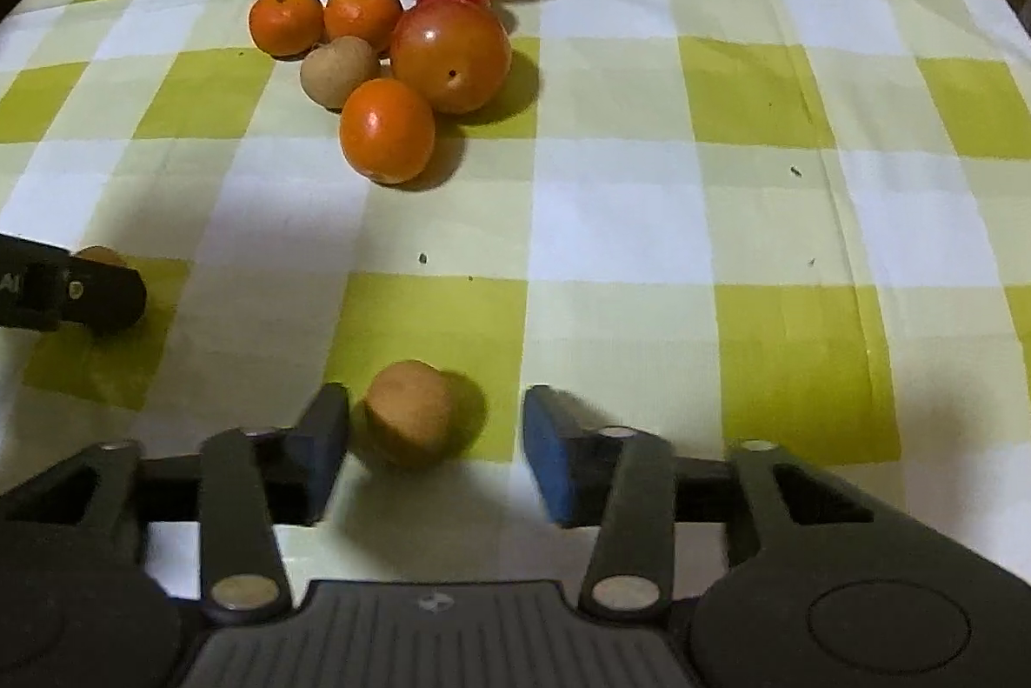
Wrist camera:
Edge to edge, how wide is the pale brown fruit at (x=407, y=397)?
A. 10mm
B. 20mm
=> B
Could you estimate how far the pale brown fruit at (x=407, y=397) is from the camera?
A. 207mm
B. 142mm
=> B
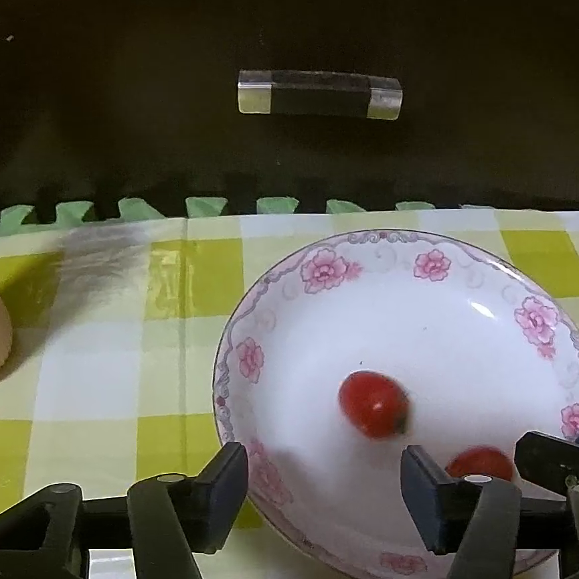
Edge to edge, how wide is the small red tomato at (x=375, y=403)?
A. 147mm
B. 72mm
C. 35mm
=> C
Could you estimate how far the white plate is from the camera?
A. 544mm
B. 113mm
C. 248mm
D. 52mm
=> C
